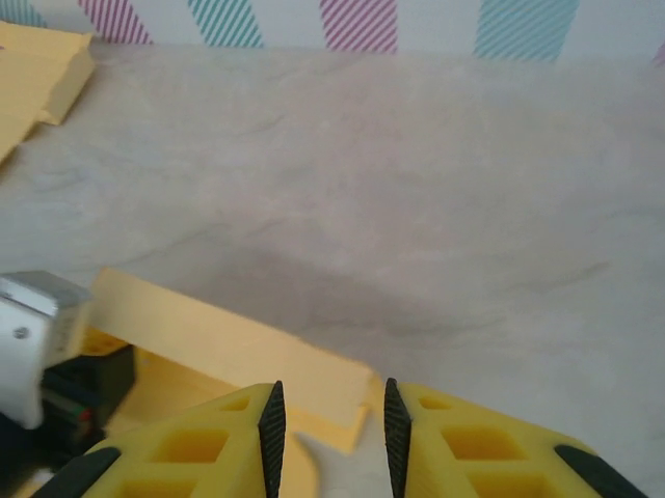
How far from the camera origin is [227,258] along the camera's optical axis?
0.392 m

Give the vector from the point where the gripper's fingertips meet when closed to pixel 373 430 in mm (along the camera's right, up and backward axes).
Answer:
(33, -98, -208)

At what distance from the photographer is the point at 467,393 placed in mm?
302

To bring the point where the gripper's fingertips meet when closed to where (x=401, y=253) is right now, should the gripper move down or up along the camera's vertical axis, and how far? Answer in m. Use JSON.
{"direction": "up", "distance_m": 0.032}

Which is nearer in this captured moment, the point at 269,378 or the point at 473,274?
the point at 269,378

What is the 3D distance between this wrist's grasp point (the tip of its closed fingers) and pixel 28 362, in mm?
182

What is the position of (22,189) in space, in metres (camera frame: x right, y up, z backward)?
(-0.366, 0.074, -0.485)

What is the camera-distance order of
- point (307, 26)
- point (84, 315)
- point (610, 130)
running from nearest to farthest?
1. point (84, 315)
2. point (610, 130)
3. point (307, 26)

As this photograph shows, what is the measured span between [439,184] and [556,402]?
8.18 inches

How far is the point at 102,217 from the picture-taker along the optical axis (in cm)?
44.3

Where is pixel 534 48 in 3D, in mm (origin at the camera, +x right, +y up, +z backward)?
(223, 218, -436)

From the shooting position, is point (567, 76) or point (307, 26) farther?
point (307, 26)

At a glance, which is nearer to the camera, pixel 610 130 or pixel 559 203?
pixel 559 203

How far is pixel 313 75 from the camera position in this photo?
492 millimetres

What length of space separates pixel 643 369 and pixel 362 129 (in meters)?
0.324

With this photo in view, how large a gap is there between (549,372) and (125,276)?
0.307 m

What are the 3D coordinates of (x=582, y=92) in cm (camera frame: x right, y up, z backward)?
(26.0, 16.1, -41.2)

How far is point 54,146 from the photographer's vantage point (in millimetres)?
512

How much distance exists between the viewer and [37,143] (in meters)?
0.519

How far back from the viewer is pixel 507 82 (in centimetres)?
43.5

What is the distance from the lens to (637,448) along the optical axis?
0.269m

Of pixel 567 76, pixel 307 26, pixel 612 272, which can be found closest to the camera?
pixel 612 272

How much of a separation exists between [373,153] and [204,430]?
0.381m

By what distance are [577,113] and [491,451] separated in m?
0.433

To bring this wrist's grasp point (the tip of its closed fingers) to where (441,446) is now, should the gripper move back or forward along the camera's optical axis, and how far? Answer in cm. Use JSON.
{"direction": "back", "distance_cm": 2.9}

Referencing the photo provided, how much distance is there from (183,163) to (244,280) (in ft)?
0.572

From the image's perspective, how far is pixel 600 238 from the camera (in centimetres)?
33.9
